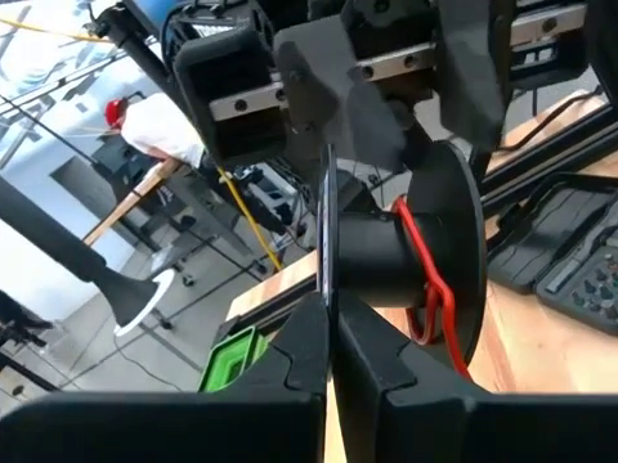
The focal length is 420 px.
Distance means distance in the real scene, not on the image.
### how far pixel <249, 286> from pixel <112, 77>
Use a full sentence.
Measured point to point, pixel <249, 286> and pixel <112, 77> are 327.3 cm apart.

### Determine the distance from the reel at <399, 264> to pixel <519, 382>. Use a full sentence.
The estimated distance from pixel <519, 382> to the reel at <399, 264> is 33.2 cm.

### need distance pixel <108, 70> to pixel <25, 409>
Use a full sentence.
Going straight from pixel <108, 70> to pixel <25, 409> covers 539.0 cm.

